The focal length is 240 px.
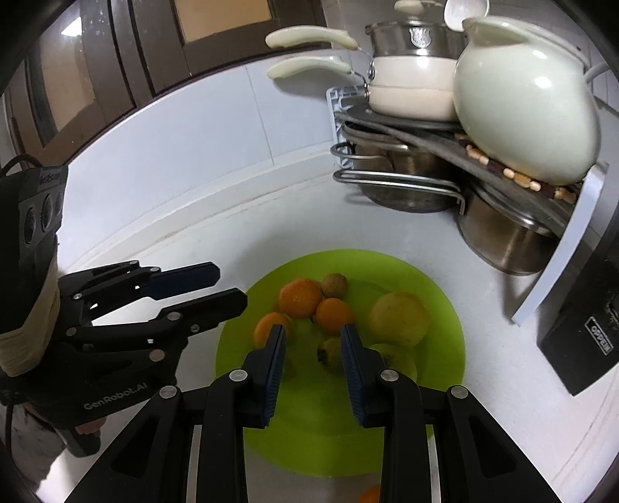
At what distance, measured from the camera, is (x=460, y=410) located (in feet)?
0.184

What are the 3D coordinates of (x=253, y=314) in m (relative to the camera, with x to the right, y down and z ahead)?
(-0.059, 0.048, 0.229)

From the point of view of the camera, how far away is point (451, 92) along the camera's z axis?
18.0 centimetres

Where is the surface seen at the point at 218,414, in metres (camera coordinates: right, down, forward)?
(-0.028, 0.044, 0.056)

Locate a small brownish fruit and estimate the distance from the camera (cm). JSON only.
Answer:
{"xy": [335, 284], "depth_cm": 22.1}

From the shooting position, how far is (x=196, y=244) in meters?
0.362

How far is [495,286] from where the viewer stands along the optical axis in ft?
0.686

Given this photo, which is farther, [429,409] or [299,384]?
[299,384]

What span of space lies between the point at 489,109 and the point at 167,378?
0.248 meters

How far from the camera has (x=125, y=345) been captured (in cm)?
7.8

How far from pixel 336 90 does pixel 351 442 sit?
0.451 meters

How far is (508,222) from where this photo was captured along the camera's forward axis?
0.179 meters

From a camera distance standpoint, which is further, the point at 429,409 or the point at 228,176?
the point at 228,176

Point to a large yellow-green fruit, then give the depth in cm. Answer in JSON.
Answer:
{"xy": [398, 319], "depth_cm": 16.3}

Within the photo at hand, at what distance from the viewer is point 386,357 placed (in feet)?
0.471

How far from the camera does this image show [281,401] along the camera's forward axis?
174mm

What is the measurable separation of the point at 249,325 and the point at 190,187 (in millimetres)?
302

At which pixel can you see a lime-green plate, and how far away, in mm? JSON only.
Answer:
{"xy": [445, 301], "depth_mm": 191}

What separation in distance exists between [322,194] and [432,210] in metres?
0.183

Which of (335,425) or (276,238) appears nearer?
(335,425)
